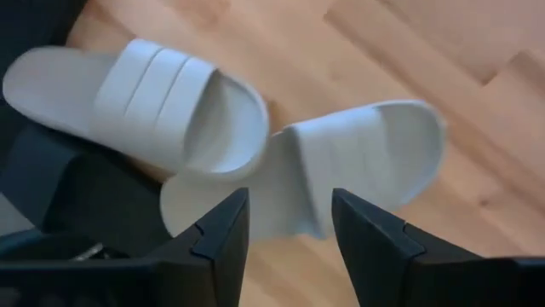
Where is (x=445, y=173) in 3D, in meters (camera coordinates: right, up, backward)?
(0.164, -0.019, -0.258)

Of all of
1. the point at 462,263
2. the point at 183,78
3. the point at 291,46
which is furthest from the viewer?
the point at 291,46

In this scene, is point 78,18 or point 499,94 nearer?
point 499,94

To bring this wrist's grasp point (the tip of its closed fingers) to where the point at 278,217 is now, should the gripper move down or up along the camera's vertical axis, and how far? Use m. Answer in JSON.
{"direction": "down", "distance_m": 0.043}

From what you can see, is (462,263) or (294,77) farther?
(294,77)

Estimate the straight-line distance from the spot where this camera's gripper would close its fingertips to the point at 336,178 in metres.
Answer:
0.127

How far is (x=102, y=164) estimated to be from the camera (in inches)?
10.67

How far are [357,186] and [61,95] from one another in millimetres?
282

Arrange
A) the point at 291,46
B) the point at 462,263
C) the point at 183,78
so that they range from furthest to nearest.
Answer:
1. the point at 291,46
2. the point at 183,78
3. the point at 462,263

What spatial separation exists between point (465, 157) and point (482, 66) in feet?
0.269

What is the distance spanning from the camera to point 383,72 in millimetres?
258

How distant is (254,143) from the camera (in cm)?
23.8

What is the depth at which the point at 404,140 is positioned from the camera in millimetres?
259

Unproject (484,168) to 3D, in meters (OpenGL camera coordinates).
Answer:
(0.197, -0.014, -0.253)

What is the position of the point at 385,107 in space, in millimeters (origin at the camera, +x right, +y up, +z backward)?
(105, 42, -254)

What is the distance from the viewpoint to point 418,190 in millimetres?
259

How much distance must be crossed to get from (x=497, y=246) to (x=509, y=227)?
21 mm

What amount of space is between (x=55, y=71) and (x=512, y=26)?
0.418m

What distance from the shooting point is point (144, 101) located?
0.737 feet

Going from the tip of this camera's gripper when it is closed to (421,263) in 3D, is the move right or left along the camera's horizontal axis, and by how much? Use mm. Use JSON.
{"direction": "right", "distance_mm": 20}

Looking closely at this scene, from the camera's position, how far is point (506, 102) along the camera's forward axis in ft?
0.806

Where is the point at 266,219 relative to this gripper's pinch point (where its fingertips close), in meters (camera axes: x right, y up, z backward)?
(-0.015, -0.046, -0.163)

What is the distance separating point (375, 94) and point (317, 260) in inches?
6.89

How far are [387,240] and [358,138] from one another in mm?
169

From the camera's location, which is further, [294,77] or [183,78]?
[294,77]

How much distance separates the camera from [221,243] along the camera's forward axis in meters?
0.063

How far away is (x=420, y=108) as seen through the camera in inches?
10.02
